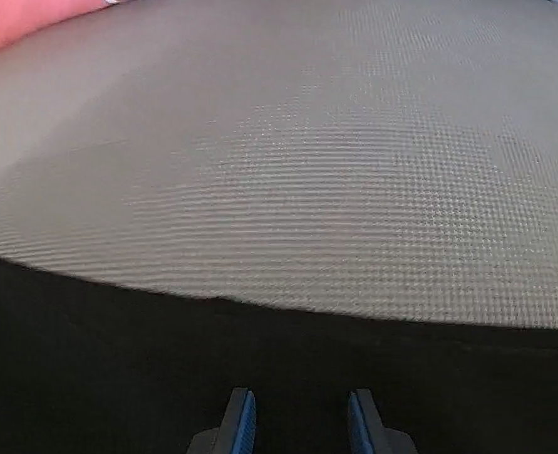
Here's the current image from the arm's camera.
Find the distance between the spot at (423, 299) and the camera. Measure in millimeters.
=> Looks like 140 mm.
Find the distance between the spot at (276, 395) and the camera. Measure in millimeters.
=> Looks like 123 mm.
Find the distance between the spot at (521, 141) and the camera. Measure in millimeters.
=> Looks like 182 mm.
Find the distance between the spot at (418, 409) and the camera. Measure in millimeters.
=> Looks like 113 mm.
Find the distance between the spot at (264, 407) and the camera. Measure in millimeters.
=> Looks like 121 mm.
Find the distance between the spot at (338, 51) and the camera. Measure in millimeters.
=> Looks like 240 mm.
